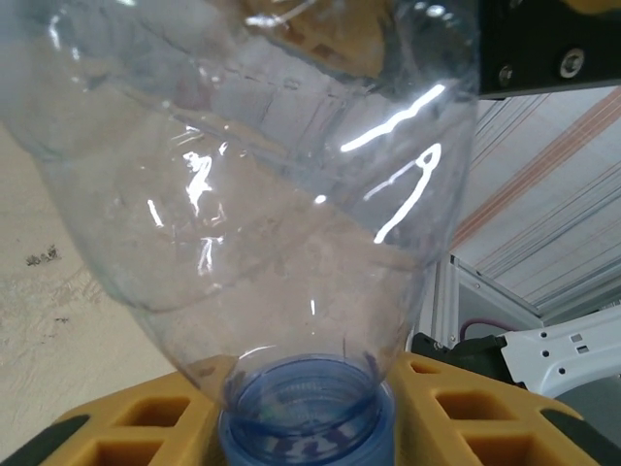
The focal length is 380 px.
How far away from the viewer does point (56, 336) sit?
13.79 inches

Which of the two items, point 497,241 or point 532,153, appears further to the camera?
point 497,241

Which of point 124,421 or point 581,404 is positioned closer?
point 124,421

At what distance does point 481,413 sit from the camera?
0.071 meters

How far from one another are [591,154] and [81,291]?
2.208 feet

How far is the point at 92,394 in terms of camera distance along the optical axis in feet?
1.102

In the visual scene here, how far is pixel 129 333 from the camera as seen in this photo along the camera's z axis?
0.380 m

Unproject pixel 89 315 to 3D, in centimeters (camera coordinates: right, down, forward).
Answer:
(-21.6, 8.4, 37.4)

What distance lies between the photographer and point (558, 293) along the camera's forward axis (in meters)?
0.688

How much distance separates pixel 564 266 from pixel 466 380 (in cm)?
71.6

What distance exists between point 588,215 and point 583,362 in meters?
0.342

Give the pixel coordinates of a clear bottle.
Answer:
(281, 194)

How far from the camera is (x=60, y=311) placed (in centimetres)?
36.4

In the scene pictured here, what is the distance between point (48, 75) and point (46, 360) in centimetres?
24.3

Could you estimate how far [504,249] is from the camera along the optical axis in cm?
67.3

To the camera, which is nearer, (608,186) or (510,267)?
(608,186)

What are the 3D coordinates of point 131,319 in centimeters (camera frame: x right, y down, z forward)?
(-18.1, 9.2, 38.8)

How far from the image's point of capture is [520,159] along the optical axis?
0.567 metres
